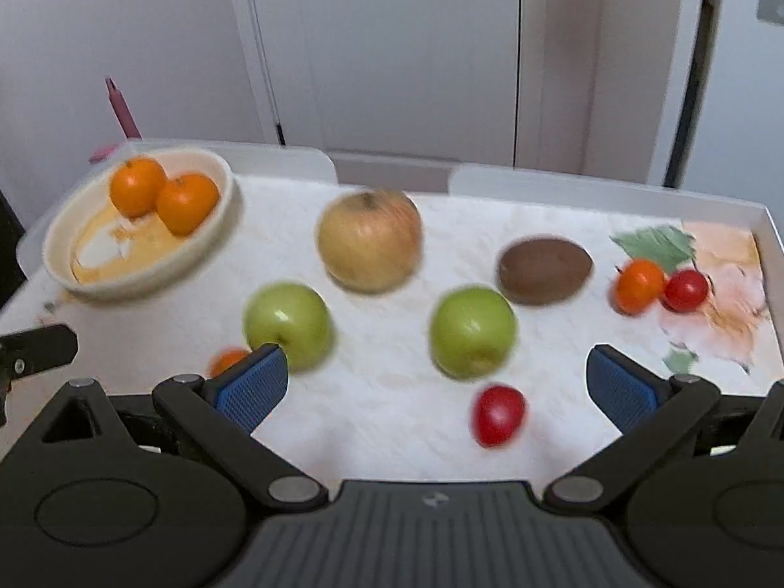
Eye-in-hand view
Q1. Taking horizontal pixel position as a number rising toward the right, does the red tomato seen at (x=500, y=408) score lower than the small orange fruit seen at (x=137, y=182)?
A1. no

Q2. A rope from the camera is just long enough to reach the red tomato seen at (x=500, y=408). Would it reach the small orange fruit seen at (x=137, y=182) too?
A2. no

Q3. Suppose a toy car drives from the brown fruit seen at (x=540, y=271) straight to the photo's right side. Does it have to cross the middle of the photo?
A3. no

Q4. From the camera, which is not to the right of the other, the red tomato seen at (x=500, y=408) or the small orange fruit seen at (x=137, y=182)?
A4. the small orange fruit

